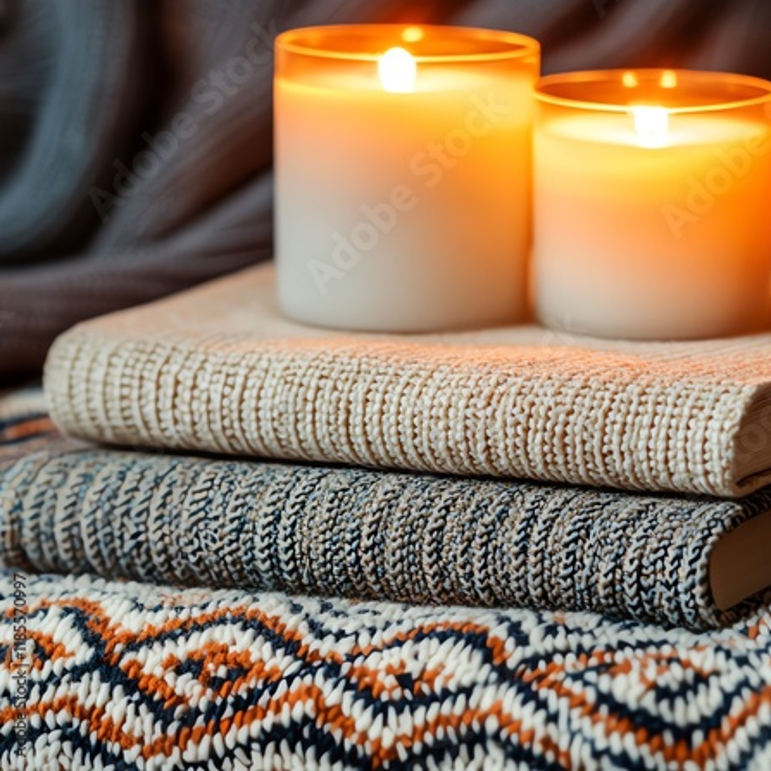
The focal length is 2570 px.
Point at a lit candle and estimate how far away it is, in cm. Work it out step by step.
Pixel: (402, 175)
Endpoints: (399, 330), (406, 26)
Size in pixels = √((406 - 399)² + (330 - 26)²) = 304 px
Physical size ≈ 9.2 cm
Depth = focal length × physical size / size in pixels = 2570 × 9.2 / 304 = 77.8 cm
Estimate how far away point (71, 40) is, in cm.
92.0
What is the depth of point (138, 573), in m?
0.75
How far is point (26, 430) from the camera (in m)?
0.87
